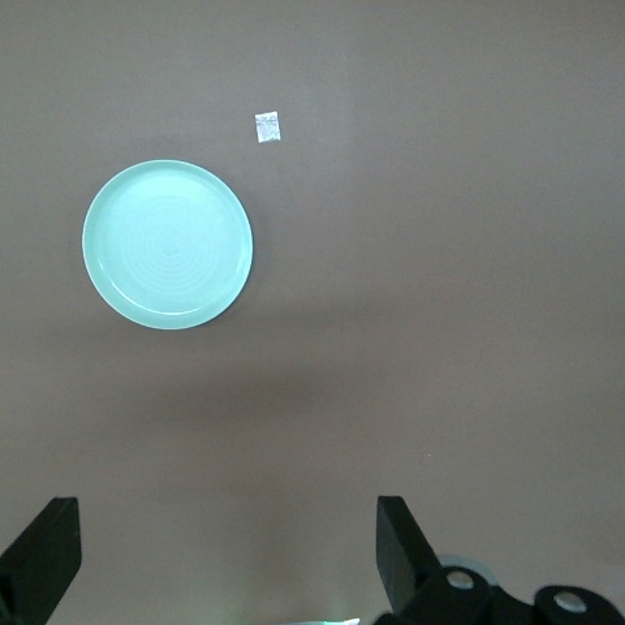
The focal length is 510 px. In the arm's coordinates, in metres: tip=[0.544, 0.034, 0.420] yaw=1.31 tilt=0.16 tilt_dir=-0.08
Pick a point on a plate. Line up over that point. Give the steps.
Plate: pixel (168, 241)
Where the gripper would land: (240, 285)
Offset right in the picture ≈ -0.079 m
Offset up in the picture ≈ 0.050 m
Picture right, in the arm's axes = (cos(yaw), sin(yaw)) = (cos(1.31), sin(1.31)) = (0.258, 0.966)
Picture up, in the arm's axes = (-sin(yaw), cos(yaw)) = (-0.966, 0.258)
Move = offset right * picture right + offset up * picture up = -0.079 * (0.258, 0.966) + 0.050 * (-0.966, 0.258) = (-0.069, -0.063) m
Target = tip + move = (0.544, 0.034) + (-0.069, -0.063) = (0.475, -0.029) m
Distance to move = sqrt((-0.069)^2 + (-0.063)^2) = 0.093 m
Already lined up (within 0.02 m)? 0.093 >= 0.02, so no
